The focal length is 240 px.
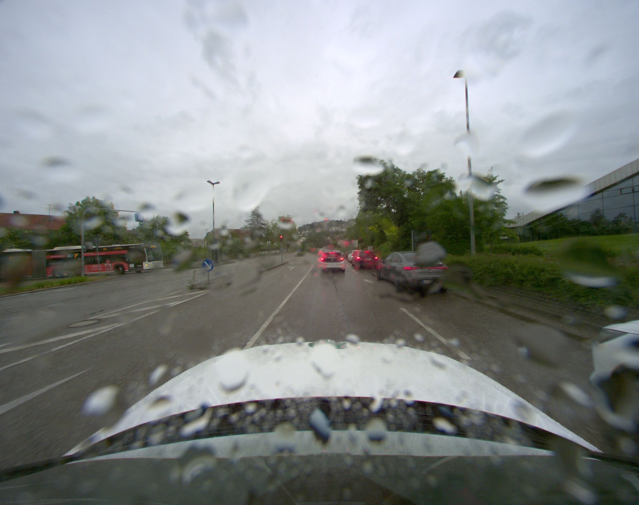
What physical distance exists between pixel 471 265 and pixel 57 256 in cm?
3482

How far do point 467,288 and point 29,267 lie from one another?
36.8m

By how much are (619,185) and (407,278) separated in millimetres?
62962

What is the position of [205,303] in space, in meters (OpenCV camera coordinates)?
(-3.59, 1.58, 7.27)

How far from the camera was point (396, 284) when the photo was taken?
29.4 feet

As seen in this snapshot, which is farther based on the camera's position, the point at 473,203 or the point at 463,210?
the point at 463,210

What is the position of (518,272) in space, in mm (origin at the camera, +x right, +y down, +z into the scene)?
(5996, 660, 7379)

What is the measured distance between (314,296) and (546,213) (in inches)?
2644

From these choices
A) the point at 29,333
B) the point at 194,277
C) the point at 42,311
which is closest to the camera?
the point at 29,333

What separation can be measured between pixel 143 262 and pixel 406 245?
83.0ft

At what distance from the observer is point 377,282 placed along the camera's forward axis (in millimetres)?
11312

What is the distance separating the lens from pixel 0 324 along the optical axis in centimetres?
560

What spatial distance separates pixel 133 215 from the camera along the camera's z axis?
83.3 ft

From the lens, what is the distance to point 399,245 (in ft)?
77.2

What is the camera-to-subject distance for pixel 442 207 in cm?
1441

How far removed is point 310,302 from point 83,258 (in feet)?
84.6

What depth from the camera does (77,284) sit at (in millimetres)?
13481

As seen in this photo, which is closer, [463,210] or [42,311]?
[42,311]

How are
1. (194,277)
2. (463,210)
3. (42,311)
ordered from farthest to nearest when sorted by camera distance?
(463,210)
(194,277)
(42,311)

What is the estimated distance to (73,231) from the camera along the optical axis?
35294 mm

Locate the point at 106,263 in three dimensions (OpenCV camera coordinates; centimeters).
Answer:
(-2129, 125, 2345)

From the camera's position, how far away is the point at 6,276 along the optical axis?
22.8 m

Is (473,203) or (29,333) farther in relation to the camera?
(473,203)
